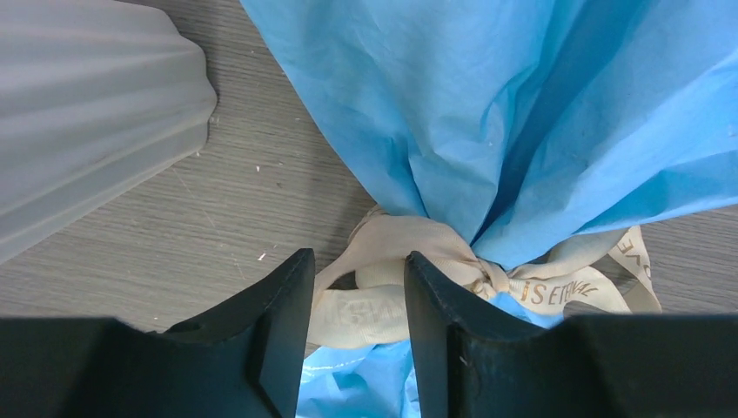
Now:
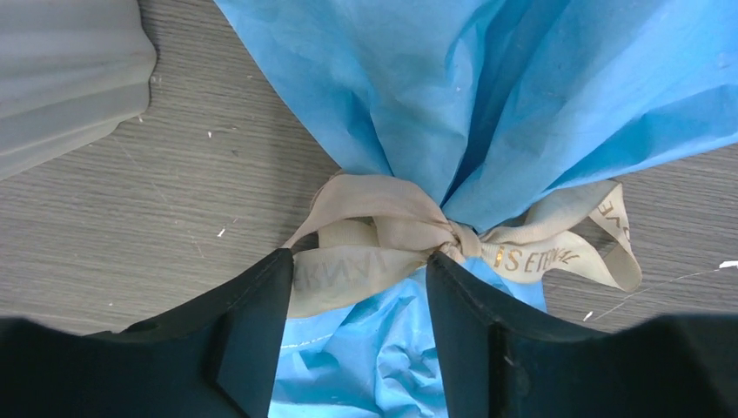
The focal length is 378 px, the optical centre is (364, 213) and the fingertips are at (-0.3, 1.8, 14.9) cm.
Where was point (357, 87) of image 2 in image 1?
[397, 135]
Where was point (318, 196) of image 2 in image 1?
[356, 232]
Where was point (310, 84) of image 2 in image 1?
[355, 131]
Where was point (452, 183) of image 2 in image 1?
[481, 224]
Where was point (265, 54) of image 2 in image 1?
[316, 104]
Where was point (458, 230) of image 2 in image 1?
[487, 267]
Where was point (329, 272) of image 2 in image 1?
[374, 309]
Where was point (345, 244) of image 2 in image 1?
[386, 285]
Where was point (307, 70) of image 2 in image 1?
[354, 119]
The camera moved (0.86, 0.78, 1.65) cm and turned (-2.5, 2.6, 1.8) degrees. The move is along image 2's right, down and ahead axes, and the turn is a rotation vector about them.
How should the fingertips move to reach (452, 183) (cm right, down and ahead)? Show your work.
Same point in image 1: (481, 224)
Lens distortion: small
Corrected for the turn = (481, 224) rotated by (2.5, -2.6, -1.8) degrees = (462, 204)
Parallax in y = 204 - 183 = 21 px
Pixels from centre = 204 - 213 = -9 px
Depth = (focal length × move down - pixels from centre × move ahead) / parallax = (378 × 0.78 - (-9) × 1.65) / 21 = (294.84 - (-14.85)) / 21 = 309.69 / 21 = 14.7 cm
Right of the camera = (x - centre x) × depth / focal length = (452 - 364) × 14.7 / 378 = 3.4 cm
Down from the camera = (y - centre y) × depth / focal length = (183 - 213) × 14.7 / 378 = -1.2 cm
From the fingertips = (right, down, depth) - fingertips = (3.4, -1.2, 14.7) - (-0.3, 1.8, 14.9) = (3.7, -3.0, -0.2) cm
Between the fingers? no
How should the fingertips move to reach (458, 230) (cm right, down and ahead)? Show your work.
Same point in image 1: (487, 267)
Lens distortion: small
Corrected for the turn = (487, 267) rotated by (2.5, -2.6, -1.8) degrees = (469, 246)
Parallax in y = 246 - 230 = 16 px
Pixels from centre = 246 - 213 = 33 px
Depth = (focal length × move down - pixels from centre × move ahead) / parallax = (378 × 0.78 - 33 × 1.65) / 16 = (294.84 - 54.45) / 16 = 240.39 / 16 = 15.0 cm
Right of the camera = (x - centre x) × depth / focal length = (458 - 364) × 15.0 / 378 = 3.7 cm
Down from the camera = (y - centre y) × depth / focal length = (230 - 213) × 15.0 / 378 = 0.7 cm
From the fingertips = (right, down, depth) - fingertips = (3.7, 0.7, 15.0) - (-0.3, 1.8, 14.9) = (4.0, -1.1, 0.1) cm
Between the fingers? maybe
